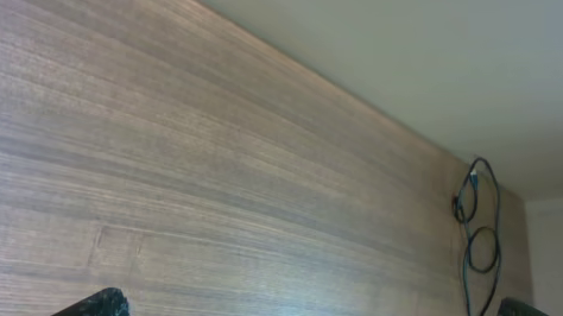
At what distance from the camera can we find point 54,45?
0.376 meters

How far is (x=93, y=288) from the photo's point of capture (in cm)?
34.3

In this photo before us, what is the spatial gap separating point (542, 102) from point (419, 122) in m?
0.192

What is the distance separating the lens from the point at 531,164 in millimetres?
754

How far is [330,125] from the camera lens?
571mm

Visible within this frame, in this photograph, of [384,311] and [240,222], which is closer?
[240,222]

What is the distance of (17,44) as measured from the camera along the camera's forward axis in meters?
0.359

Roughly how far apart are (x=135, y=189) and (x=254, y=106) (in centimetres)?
18.1

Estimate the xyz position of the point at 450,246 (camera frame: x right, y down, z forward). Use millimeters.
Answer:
(317, 165, 686)

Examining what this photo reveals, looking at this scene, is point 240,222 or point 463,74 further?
point 463,74

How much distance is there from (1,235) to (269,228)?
25.2 centimetres

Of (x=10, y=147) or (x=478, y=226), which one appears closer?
(x=10, y=147)

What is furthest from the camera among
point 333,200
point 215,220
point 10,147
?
point 333,200

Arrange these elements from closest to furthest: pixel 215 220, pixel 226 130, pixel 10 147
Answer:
pixel 10 147
pixel 215 220
pixel 226 130

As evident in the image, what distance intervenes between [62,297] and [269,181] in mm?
241

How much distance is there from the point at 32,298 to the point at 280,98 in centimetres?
34.5

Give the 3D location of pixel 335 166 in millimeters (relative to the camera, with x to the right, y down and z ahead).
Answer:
(79, 13, 555)

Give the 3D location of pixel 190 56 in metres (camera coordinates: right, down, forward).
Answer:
(-0.103, -0.116, 0.458)

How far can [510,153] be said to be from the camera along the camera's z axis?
0.732 m

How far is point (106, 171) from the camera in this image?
1.226ft

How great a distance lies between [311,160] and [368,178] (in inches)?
4.57

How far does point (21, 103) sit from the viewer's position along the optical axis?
0.349 m

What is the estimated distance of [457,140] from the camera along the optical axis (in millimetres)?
713
